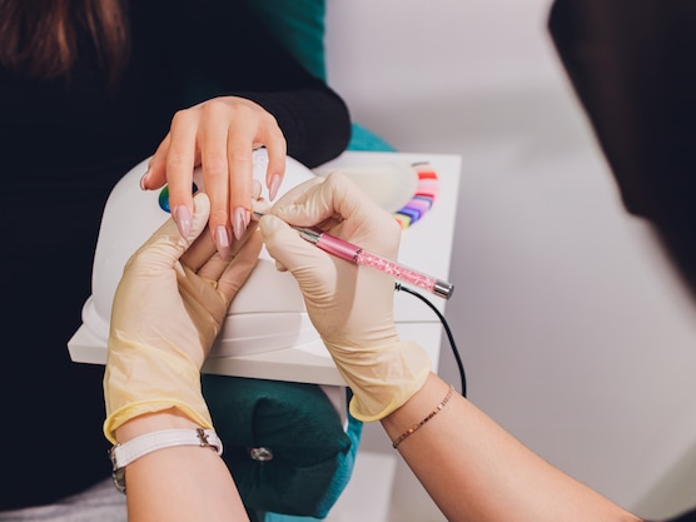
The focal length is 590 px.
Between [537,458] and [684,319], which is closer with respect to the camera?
[537,458]

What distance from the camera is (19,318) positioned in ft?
2.16

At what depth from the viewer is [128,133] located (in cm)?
77

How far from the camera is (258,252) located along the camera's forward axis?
0.53m

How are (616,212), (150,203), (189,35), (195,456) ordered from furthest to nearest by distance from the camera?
(616,212), (189,35), (150,203), (195,456)

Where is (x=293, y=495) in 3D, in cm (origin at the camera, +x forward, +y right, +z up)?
(60, -6, -24)

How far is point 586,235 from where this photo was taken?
963mm

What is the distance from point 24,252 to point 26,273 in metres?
0.03

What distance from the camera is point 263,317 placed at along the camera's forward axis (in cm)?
52

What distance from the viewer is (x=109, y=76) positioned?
75cm

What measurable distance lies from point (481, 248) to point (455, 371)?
0.82 ft

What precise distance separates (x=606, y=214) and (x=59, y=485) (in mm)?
845

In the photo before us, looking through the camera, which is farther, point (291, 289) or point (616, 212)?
point (616, 212)

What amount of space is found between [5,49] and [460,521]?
0.76m

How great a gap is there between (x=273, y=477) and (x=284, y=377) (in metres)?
0.14

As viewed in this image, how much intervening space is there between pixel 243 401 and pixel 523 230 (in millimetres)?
618

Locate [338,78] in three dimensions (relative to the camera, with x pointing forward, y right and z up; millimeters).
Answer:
(959, -16, 299)

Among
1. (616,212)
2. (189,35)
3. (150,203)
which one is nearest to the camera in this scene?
(150,203)

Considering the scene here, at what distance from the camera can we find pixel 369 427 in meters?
1.11

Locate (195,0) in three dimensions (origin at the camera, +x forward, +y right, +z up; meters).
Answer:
(0.74, -0.19, 0.33)

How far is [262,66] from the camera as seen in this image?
78 cm

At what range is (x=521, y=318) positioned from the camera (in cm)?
106
